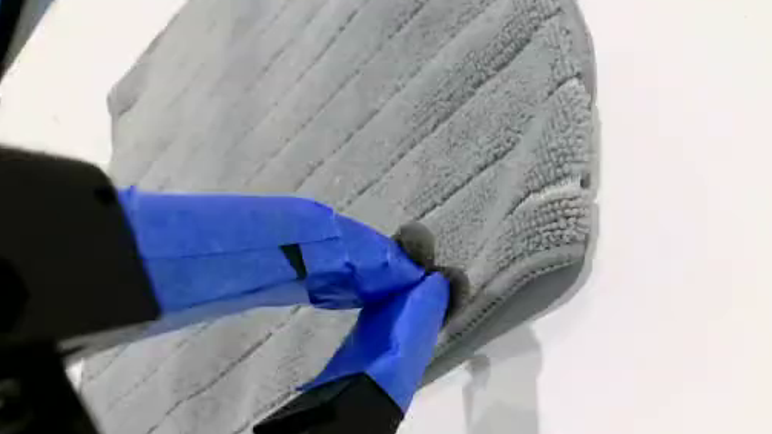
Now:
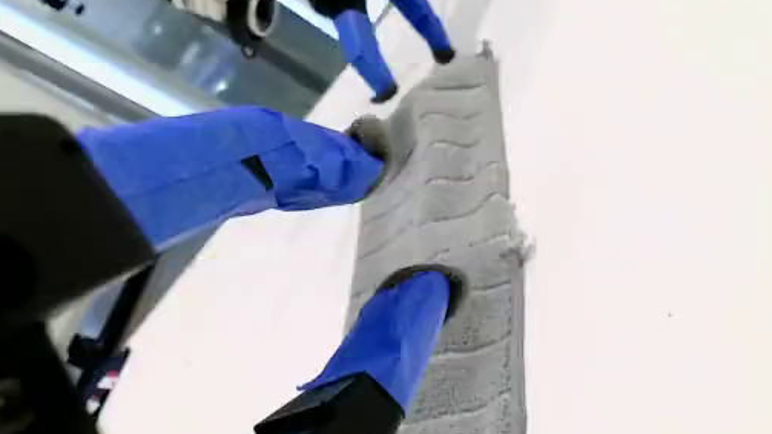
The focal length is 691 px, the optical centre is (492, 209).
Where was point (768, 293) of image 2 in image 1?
[690, 68]
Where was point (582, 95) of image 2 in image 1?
out of view
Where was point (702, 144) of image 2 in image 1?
out of view
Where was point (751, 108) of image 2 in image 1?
out of view
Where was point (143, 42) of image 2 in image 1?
out of view
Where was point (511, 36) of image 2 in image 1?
out of view
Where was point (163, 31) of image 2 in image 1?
out of view
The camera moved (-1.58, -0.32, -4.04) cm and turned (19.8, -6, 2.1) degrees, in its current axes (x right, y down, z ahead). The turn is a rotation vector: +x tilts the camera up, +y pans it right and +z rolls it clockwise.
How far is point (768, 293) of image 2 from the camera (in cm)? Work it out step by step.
Same point in image 1: (690, 68)
Lens distortion: small
Without the rotation = (690, 68) rotated by (-19.8, 6, -2.1) degrees = (768, 300)
Parallax in y = 300 - 293 = 7 px, too small to triangulate
Depth ≈ 18.8 cm
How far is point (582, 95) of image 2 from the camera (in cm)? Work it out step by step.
Same point in image 1: out of view, so can't triangulate
Depth ≈ 32.2 cm
